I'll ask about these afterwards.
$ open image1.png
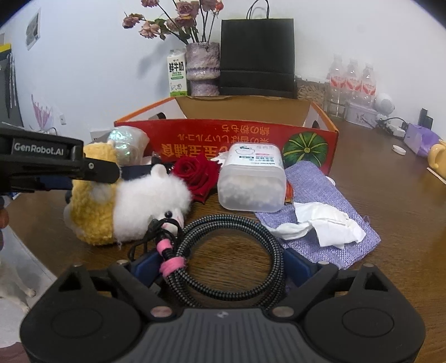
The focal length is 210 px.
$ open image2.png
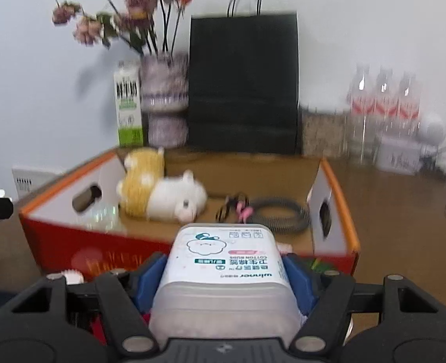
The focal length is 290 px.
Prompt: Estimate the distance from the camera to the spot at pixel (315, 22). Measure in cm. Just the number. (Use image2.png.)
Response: 62.6

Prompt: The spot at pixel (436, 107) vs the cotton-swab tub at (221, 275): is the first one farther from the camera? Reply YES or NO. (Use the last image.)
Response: YES

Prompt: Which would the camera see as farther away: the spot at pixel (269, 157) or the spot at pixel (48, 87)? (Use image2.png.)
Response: spot at pixel (48, 87)

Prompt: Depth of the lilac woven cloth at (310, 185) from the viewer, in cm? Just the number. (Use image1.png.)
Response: 21.8

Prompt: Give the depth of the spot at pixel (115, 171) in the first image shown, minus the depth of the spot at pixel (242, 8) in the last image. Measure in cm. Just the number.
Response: -50.7

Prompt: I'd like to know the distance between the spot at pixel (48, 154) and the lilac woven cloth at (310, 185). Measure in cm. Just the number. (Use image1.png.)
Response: 23.8

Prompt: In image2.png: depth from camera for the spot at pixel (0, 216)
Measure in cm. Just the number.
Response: 17.3

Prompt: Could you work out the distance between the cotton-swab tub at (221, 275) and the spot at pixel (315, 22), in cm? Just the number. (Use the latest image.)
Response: 71.7

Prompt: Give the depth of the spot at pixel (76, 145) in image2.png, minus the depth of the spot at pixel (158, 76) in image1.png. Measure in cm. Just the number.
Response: 16.4

